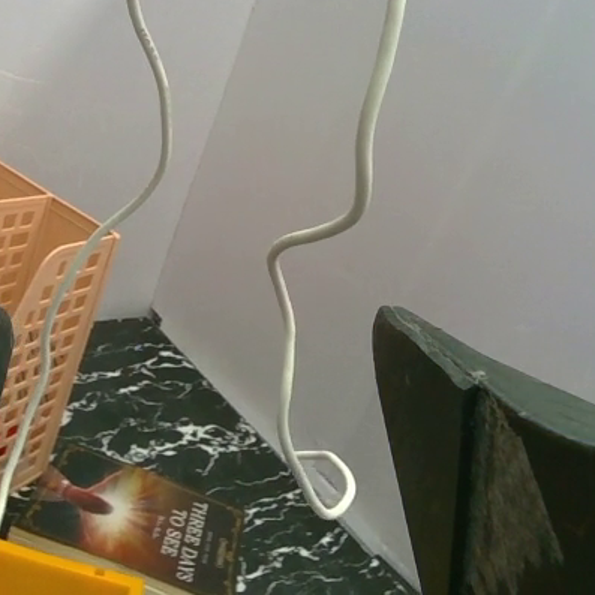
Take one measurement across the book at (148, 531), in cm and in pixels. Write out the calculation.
Real size ≈ 20.5 cm
Endpoints: (36, 488), (236, 565)
Size in pixels = sqrt((236 - 36)^2 + (565 - 488)^2) = 214 px
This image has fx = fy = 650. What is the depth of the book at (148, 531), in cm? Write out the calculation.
Depth = focal length * real size / size in pixels = 650 * 20.5 / 214 = 62.3 cm
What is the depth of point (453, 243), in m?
0.69
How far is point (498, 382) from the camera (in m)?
0.10
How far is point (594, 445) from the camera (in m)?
0.07
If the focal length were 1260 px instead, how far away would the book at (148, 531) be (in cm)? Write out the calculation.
Depth = focal length * real size / size in pixels = 1260 * 20.5 / 214 = 120.7 cm
